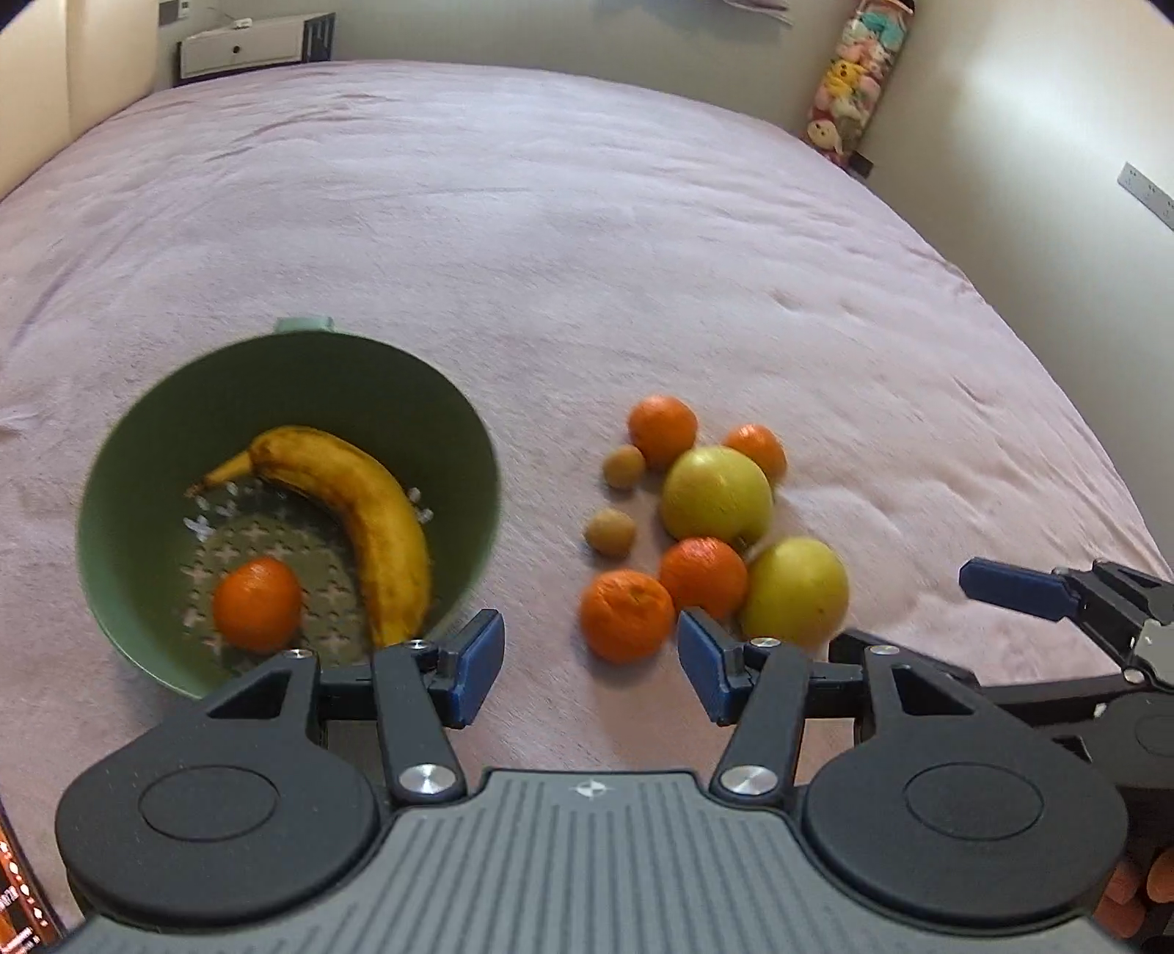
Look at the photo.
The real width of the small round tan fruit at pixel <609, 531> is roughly 0.027 m.
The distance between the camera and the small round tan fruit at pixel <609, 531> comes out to 0.293 m.
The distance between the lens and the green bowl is 0.267 m.
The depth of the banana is 0.256 m.
